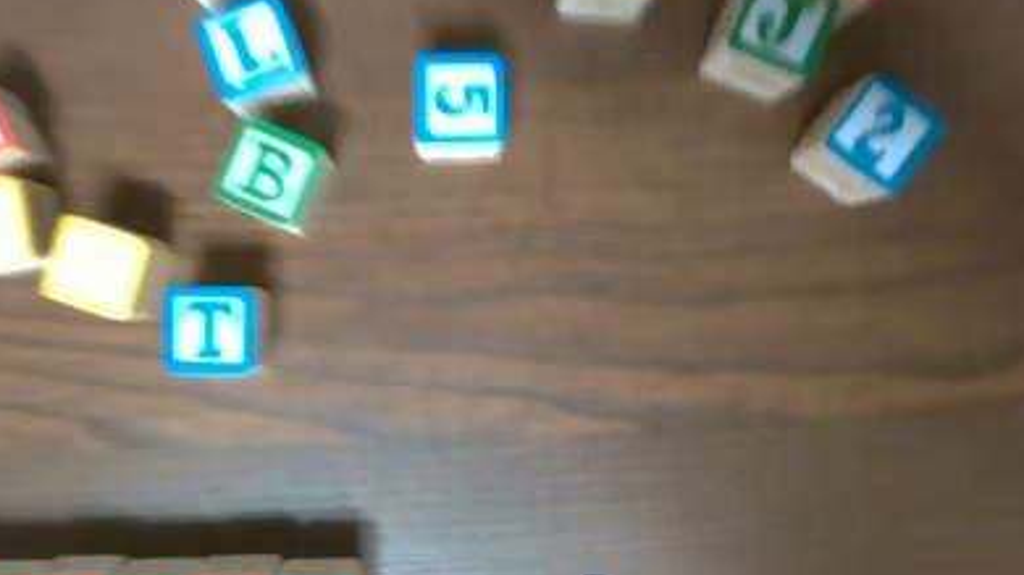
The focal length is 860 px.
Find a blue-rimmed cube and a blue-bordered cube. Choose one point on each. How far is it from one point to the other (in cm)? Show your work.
Blue-rimmed cube: pixel (873, 135), depth ≈ 28.0 cm
Blue-bordered cube: pixel (458, 77), depth ≈ 28.6 cm
Gap in the image plane ≈ 13.9 cm
Depth gap = 28.6 - 28.0 = 0.6 cm
Straight-line distance = √(gap in the image plane² + depth gap²) = √(13.9² + 0.6²) = 13.9 cm
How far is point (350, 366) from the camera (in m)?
0.323
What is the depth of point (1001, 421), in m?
0.313
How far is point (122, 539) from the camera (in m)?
0.330
